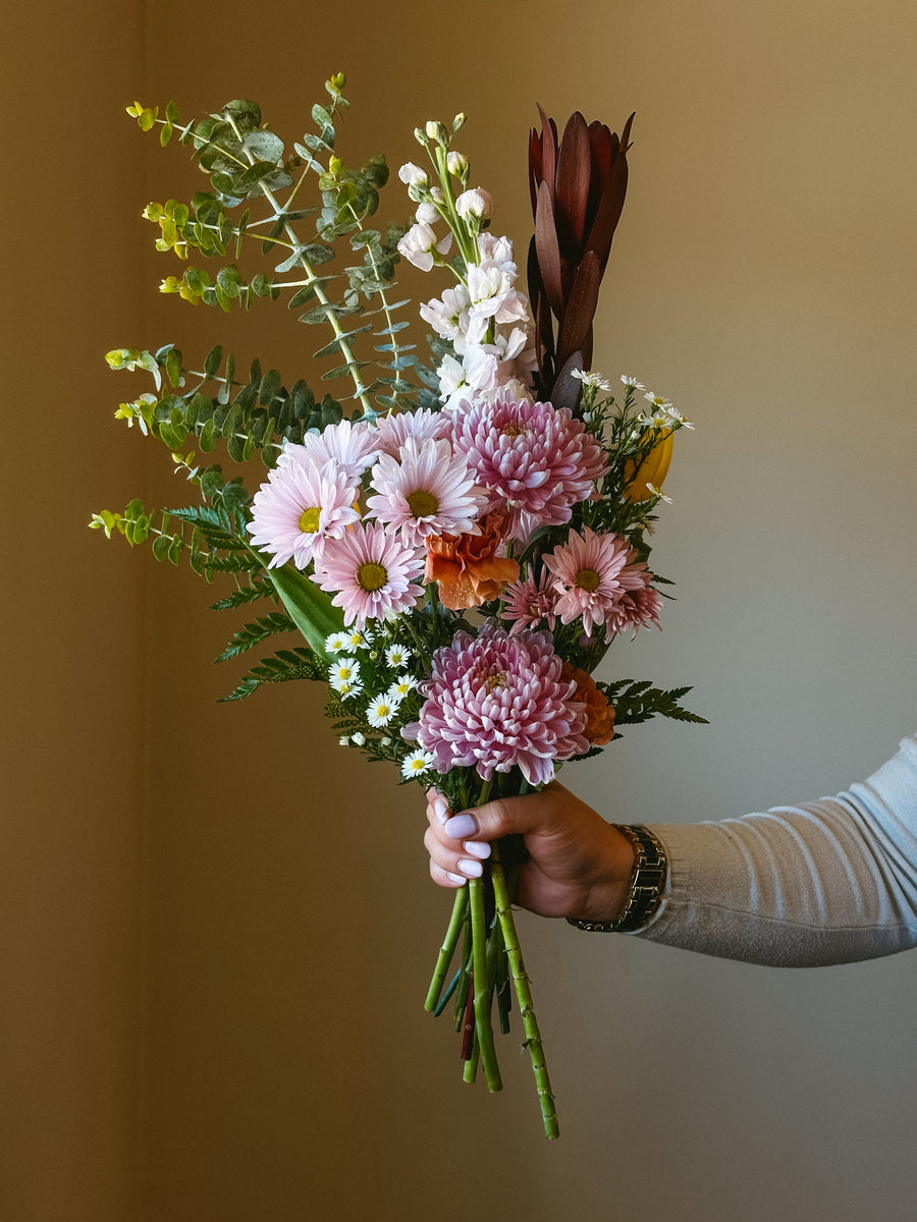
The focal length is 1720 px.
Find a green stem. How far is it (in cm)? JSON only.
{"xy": [525, 996], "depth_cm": 93.0}
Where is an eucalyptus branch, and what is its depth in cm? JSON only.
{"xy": [313, 283], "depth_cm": 94.3}
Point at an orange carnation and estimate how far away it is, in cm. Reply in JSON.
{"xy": [471, 563], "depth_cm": 84.8}
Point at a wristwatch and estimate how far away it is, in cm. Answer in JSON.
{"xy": [638, 885], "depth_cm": 104.1}
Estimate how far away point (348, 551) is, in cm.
85.3
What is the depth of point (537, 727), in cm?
86.4
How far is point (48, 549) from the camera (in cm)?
120.2
